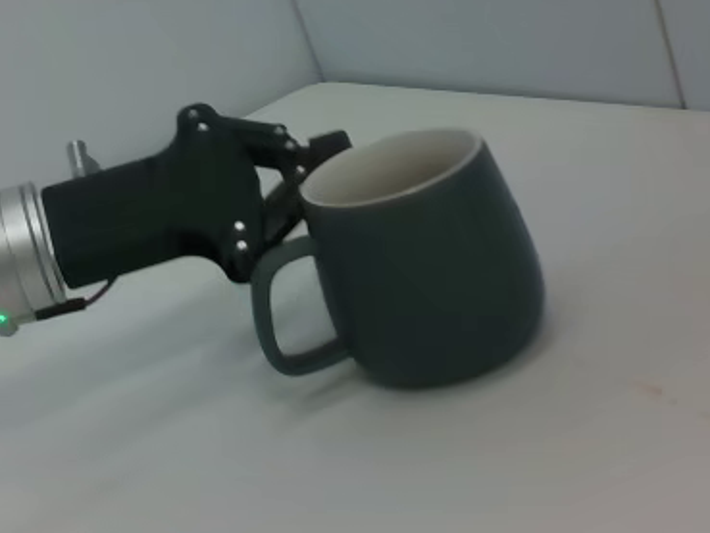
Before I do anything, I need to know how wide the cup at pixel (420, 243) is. I'd put it at 0.119m.
